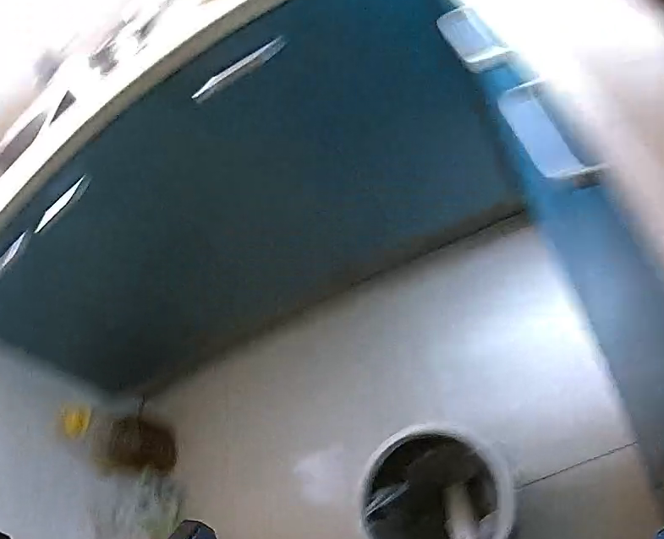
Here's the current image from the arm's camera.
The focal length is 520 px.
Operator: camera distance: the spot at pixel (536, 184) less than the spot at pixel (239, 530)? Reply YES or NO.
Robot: YES
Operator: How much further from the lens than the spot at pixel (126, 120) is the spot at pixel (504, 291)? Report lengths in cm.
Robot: That's about 29.0 centimetres.
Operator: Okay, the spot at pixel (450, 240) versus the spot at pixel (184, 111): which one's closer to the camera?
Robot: The closer one is the spot at pixel (184, 111).
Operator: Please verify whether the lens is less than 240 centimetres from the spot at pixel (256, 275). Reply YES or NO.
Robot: YES
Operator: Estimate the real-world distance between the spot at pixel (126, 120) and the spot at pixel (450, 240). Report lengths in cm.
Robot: Around 74.9 centimetres, point to point.
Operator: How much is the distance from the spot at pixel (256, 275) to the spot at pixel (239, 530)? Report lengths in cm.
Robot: About 60.6 centimetres.
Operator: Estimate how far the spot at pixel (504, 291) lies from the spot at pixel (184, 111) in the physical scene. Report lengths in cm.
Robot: Just about 74.4 centimetres.
